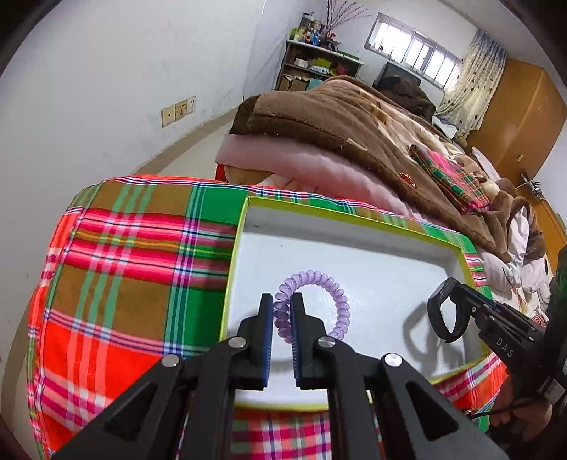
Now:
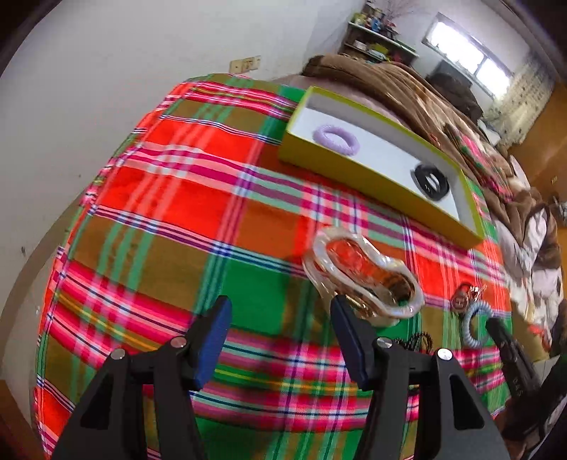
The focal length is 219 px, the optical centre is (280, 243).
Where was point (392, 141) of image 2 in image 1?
[370, 246]
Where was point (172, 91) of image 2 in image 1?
[55, 236]
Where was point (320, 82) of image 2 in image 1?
[256, 140]
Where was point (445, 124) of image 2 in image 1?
[411, 145]
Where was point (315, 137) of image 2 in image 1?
hidden
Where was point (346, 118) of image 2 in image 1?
[298, 232]
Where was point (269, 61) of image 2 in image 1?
[206, 99]
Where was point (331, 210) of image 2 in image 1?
[291, 448]
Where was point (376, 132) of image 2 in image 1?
[345, 242]
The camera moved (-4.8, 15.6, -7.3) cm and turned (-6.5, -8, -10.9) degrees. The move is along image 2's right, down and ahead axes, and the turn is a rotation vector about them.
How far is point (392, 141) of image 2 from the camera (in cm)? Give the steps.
In image 1: (370, 246)
Lens distortion: too large to triangulate
Estimated depth ≈ 27.4 cm
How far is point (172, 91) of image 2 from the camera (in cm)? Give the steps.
In image 1: (55, 236)
Lens distortion: too large to triangulate
Estimated depth ≈ 23.1 cm
